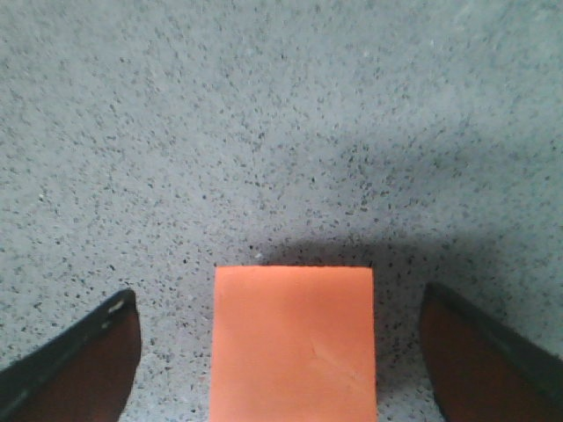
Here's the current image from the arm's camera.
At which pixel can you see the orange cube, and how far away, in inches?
x=294, y=344, 6.1 inches
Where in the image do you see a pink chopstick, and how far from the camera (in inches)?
Not in view
